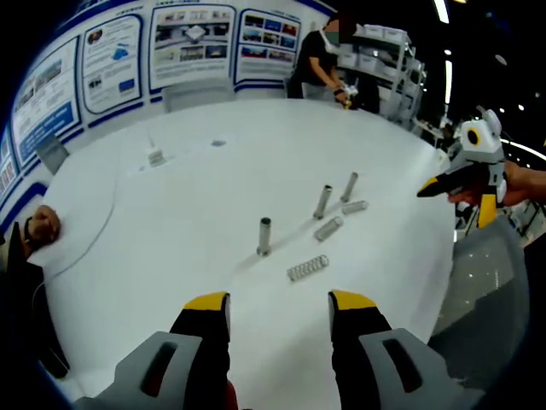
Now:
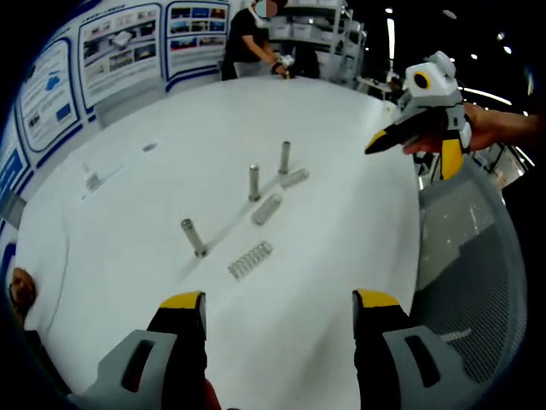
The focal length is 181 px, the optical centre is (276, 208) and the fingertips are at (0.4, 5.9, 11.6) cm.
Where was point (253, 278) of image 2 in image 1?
[307, 284]
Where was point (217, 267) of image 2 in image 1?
[275, 268]
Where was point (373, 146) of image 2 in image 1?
[424, 191]
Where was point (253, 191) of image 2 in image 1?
[320, 210]
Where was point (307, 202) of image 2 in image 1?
[362, 231]
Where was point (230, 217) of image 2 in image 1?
[293, 227]
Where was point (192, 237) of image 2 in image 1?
[264, 234]
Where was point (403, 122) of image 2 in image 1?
[452, 173]
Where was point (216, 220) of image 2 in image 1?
[280, 227]
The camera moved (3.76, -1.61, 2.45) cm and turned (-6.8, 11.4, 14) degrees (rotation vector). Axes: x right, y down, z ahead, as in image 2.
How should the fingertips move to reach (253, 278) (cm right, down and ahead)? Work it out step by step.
In image 1: (307, 284)
Lens distortion: too large to triangulate
Depth by eye ≈ 18.2 cm
Right of the camera ≈ -2.4 cm
Down from the camera ≈ 7.3 cm
From the fingertips = (right, down, depth) − fingertips = (-2.4, 7.3, 18.2) − (0.4, 5.9, 11.6) = (-2.8, 1.4, 6.6) cm
Would the fingertips close on that exact spot? no
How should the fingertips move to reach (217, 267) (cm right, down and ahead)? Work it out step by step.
In image 1: (275, 268)
Lens distortion: too large to triangulate
Depth by eye ≈ 18.6 cm
Right of the camera ≈ -6.6 cm
Down from the camera ≈ 6.5 cm
From the fingertips = (right, down, depth) − fingertips = (-6.6, 6.5, 18.6) − (0.4, 5.9, 11.6) = (-7.0, 0.6, 7.0) cm
Would the fingertips close on that exact spot? no
